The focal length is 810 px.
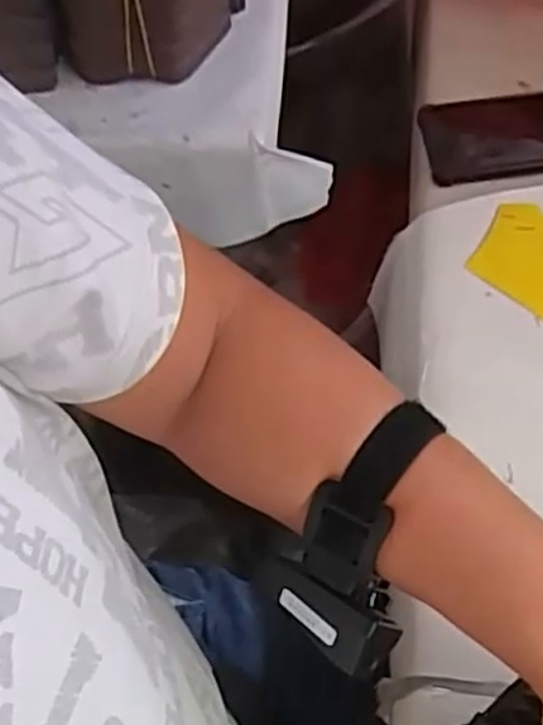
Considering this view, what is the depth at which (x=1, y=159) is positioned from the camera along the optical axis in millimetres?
275

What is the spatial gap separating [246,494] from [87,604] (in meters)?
0.107

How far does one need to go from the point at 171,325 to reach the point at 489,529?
6.02 inches

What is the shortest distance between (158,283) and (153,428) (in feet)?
0.251

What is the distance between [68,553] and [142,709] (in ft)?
0.272

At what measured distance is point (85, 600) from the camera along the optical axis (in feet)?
0.965

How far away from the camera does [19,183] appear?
0.278 m

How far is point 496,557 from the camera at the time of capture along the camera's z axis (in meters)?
0.301

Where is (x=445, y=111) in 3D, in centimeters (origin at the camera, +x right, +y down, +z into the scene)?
(15.5, -21.4, 76.4)

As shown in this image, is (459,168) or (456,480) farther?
(459,168)

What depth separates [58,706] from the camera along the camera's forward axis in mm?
272

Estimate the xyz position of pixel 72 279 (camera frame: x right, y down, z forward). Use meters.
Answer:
(-0.068, -0.026, 0.294)

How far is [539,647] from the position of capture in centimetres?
29.4

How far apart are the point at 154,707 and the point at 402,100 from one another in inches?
44.79

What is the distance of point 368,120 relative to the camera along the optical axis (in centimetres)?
139.2

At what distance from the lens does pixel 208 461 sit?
0.380 m

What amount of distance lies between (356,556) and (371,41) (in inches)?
44.22

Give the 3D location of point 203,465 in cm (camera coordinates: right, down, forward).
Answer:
(-3.2, 5.0, 38.5)

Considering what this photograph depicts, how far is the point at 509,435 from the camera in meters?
0.543

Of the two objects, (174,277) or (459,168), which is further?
(459,168)
